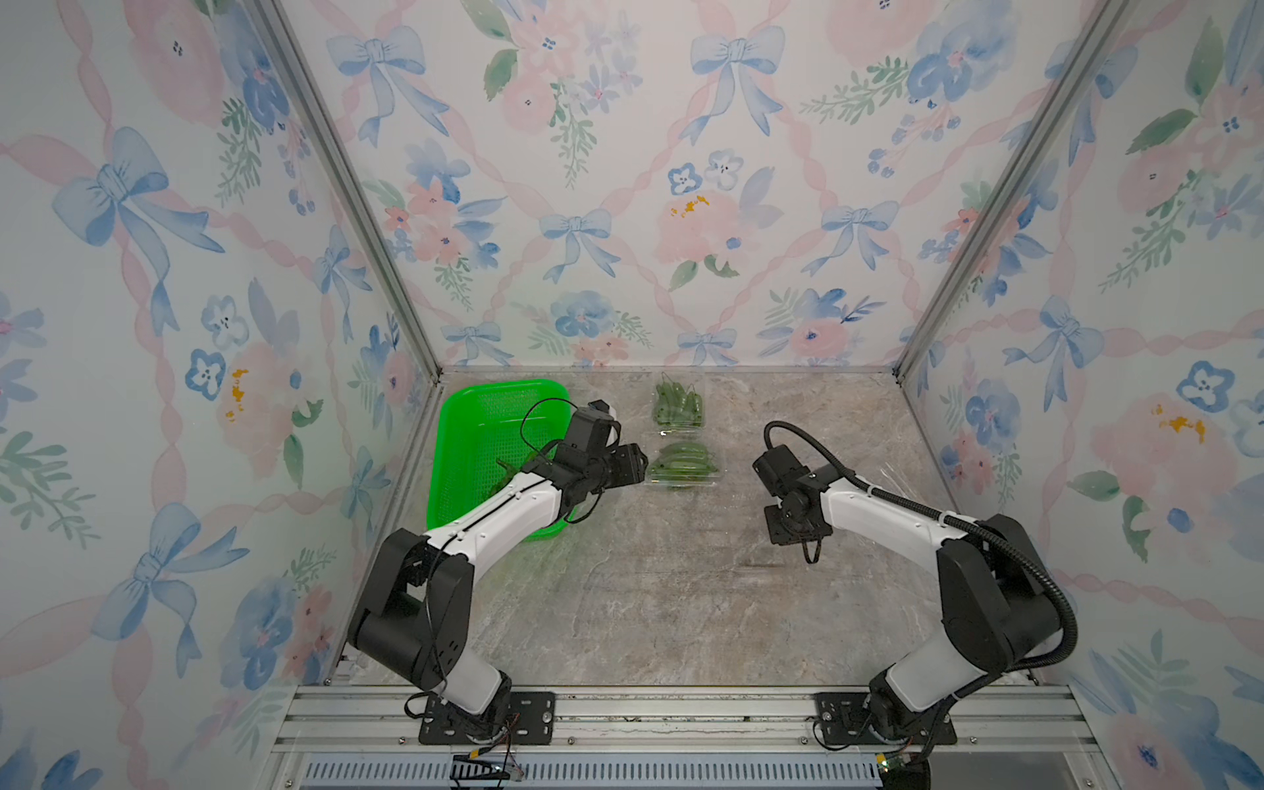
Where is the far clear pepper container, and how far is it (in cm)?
(679, 409), 111.2 cm
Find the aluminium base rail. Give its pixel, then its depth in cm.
(642, 729), 75.0 cm
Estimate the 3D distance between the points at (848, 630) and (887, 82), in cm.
90.6
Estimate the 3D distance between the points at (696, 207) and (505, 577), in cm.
78.5
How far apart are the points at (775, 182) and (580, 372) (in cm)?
60.6
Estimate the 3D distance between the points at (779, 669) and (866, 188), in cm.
87.1
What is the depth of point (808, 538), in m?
0.82
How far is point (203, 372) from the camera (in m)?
0.59
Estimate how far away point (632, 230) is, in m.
0.99
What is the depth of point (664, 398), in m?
1.12
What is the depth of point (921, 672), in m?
0.59
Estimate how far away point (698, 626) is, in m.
0.85
